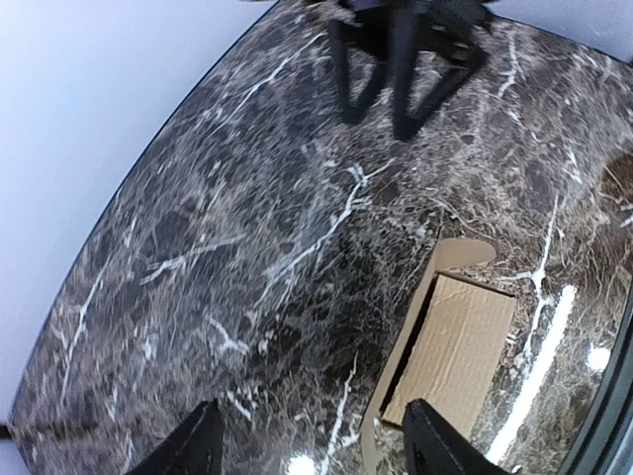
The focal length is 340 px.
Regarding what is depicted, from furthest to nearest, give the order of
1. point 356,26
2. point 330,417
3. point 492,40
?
point 492,40, point 330,417, point 356,26

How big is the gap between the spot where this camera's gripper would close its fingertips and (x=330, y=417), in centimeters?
23.6

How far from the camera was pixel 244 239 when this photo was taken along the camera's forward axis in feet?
1.30

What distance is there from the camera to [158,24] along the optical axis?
458 mm

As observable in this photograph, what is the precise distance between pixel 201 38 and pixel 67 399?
2.181ft

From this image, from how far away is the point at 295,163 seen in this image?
1.368 feet

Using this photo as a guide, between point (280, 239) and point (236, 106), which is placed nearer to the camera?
point (280, 239)

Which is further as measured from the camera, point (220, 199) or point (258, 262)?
point (220, 199)

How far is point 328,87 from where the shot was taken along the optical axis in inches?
17.80

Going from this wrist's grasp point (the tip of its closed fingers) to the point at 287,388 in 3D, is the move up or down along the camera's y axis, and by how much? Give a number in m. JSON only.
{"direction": "down", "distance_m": 0.096}

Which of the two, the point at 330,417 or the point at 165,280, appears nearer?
the point at 330,417

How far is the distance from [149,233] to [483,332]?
431mm

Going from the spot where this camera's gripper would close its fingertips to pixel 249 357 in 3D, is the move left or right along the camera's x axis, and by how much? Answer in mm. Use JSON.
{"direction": "left", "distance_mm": 64}

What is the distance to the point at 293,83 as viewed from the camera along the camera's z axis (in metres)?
0.48

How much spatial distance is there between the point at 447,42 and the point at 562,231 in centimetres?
25.2

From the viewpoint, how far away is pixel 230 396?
331mm

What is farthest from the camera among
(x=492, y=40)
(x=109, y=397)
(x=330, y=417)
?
(x=492, y=40)

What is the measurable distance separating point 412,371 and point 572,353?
193mm

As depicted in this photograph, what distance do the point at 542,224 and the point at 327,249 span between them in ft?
0.78

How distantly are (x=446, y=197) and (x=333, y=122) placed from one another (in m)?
0.18

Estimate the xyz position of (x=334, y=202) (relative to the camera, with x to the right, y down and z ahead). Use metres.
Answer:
(0.030, -0.041, 0.381)

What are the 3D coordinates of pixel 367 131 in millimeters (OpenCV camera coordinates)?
(74, -134, 404)

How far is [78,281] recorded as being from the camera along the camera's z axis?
465 millimetres

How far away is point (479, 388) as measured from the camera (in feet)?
0.60

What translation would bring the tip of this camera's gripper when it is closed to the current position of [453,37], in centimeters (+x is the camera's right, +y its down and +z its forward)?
(7.9, -16.7, 6.3)

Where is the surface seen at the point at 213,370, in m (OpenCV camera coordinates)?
(-0.106, 0.146, 0.348)

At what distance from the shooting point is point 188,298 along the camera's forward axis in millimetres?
391
